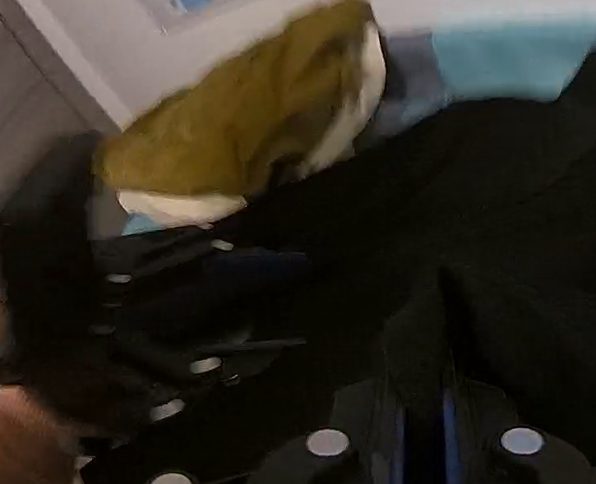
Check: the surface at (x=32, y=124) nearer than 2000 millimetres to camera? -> yes
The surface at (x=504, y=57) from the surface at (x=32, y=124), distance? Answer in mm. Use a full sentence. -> distance from the surface at (x=504, y=57) to the surface at (x=32, y=124) is roughly 1534 millimetres
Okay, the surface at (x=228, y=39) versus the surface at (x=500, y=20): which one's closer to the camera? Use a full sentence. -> Between the surface at (x=228, y=39) and the surface at (x=500, y=20), the one closer to the camera is the surface at (x=500, y=20).
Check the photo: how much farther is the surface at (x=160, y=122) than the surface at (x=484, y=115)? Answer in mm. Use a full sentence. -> Measured from the camera, the surface at (x=160, y=122) sits behind the surface at (x=484, y=115) by 204 millimetres.
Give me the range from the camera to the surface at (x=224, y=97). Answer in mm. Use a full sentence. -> The surface at (x=224, y=97) has a depth from the camera of 466 millimetres.
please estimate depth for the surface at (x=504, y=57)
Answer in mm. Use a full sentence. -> The surface at (x=504, y=57) sits 407 millimetres from the camera.
